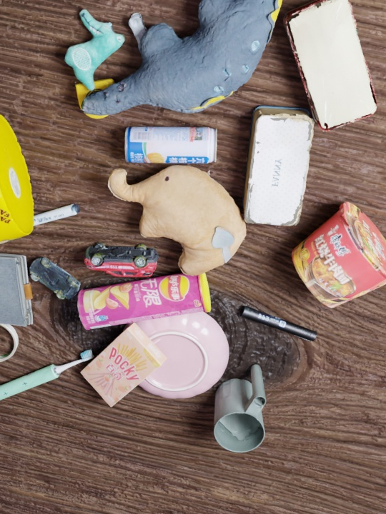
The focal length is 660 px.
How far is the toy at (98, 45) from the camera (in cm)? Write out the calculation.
Endpoints: (110, 23), (76, 77)
True size ≈ 9.2 cm
Size in pixels = √((110 - 76)² + (77 - 23)²) = 64 px
Distance from the camera = focal length × true size / size in pixels = 660 × 9.2 / 64 = 94.9 cm
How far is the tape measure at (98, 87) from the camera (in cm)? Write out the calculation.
Endpoints: (96, 80), (96, 119)
True size ≈ 5.8 cm
Size in pixels = 119 - 80 = 39 px
Distance from the camera = focal length × true size / size in pixels = 660 × 5.8 / 39 = 98.2 cm
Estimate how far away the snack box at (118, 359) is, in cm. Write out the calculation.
Endpoints: (95, 390), (151, 340)
True size ≈ 13.0 cm
Size in pixels = √((151 - 95)² + (390 - 340)²) = 75 px
Distance from the camera = focal length × true size / size in pixels = 660 × 13.0 / 75 = 114.4 cm
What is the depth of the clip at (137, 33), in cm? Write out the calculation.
Endpoints: (130, 16), (141, 47)
True size ≈ 4.6 cm
Size in pixels = √((141 - 130)² + (47 - 16)²) = 33 px
Distance from the camera = focal length × true size / size in pixels = 660 × 4.6 / 33 = 92.0 cm
